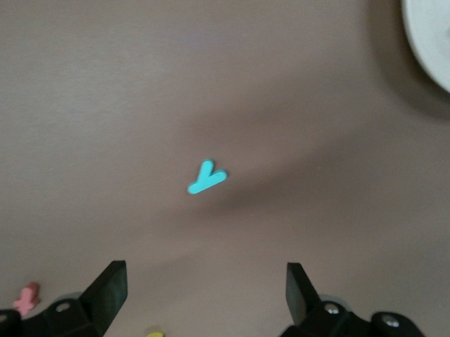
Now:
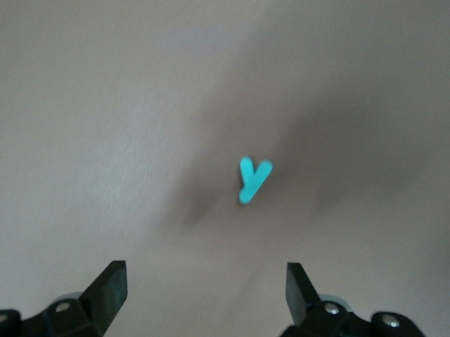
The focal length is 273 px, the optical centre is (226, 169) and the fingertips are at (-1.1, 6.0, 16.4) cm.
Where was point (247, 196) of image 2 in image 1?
[195, 189]
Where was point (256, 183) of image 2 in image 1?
[208, 183]
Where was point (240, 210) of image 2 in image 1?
[184, 197]
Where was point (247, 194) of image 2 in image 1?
[196, 188]
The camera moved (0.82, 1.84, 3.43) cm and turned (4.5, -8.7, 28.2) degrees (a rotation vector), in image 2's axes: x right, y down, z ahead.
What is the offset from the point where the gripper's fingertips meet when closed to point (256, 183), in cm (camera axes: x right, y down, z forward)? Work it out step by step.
Match in image 1: (208, 183)
Lens distortion: small, but there's too little parallax to triangulate reliably
Depth by eye ≈ 20.2 cm
Right of the camera = (x - centre x) * depth / focal length = (256 - 226) * 20.2 / 273 = 2.2 cm
Down from the camera = (y - centre y) * depth / focal length = (183 - 169) * 20.2 / 273 = 1.0 cm
Offset = (right, down, depth) - fingertips = (2.2, 1.0, 20.2) - (-1.1, 6.0, 16.4) = (3.3, -5.0, 3.8) cm
Is that point where the fingertips would close? no
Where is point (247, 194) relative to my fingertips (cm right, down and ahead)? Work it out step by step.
Match in image 1: (196, 188)
Lens distortion: small
Corrected for the turn = (196, 188) rotated by (-4.5, 8.7, -28.2) degrees = (254, 211)
Disparity in y = 211 - 194 = 17 px
Pixels from centre = 211 - 169 = 42 px
Depth = (focal length * move down - pixels from centre * move ahead) / disparity = (273 * 1.84 - 42 * 3.43) / 17 = (502.32 - 144.06) / 17 = 358.26 / 17 = 21.1 cm
Right of the camera = (x - centre x) * depth / focal length = (247 - 226) * 21.1 / 273 = 1.6 cm
Down from the camera = (y - centre y) * depth / focal length = (194 - 169) * 21.1 / 273 = 1.9 cm
Offset = (right, down, depth) - fingertips = (1.6, 1.9, 21.1) - (-1.1, 6.0, 16.4) = (2.7, -4.1, 4.7) cm
Is that point where the fingertips would close? no
